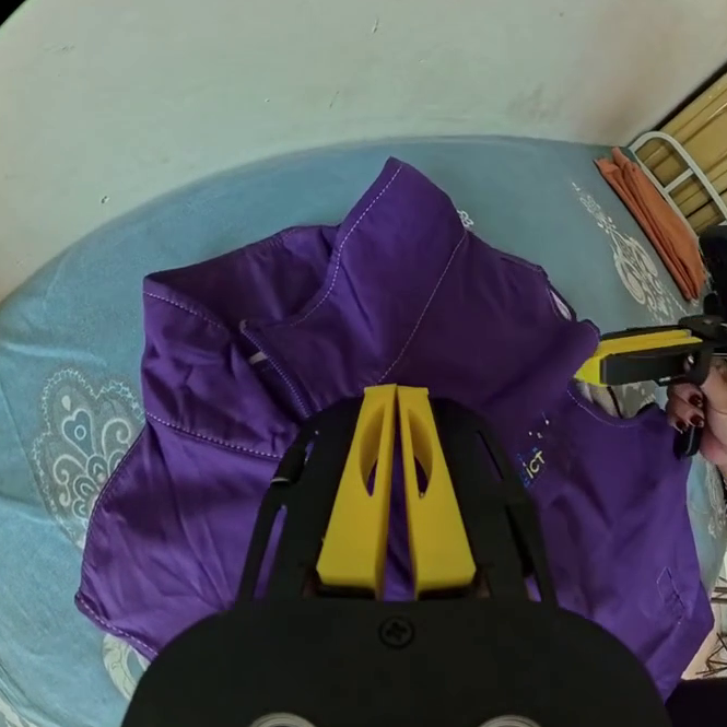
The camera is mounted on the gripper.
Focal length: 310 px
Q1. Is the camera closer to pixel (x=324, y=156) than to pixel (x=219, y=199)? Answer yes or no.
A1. No.

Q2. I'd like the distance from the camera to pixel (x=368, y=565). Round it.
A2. 0.06 meters.

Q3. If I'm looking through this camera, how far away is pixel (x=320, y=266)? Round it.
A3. 0.22 meters.

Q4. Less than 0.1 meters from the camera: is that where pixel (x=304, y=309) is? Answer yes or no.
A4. No.

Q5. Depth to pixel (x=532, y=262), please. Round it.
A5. 0.30 meters.

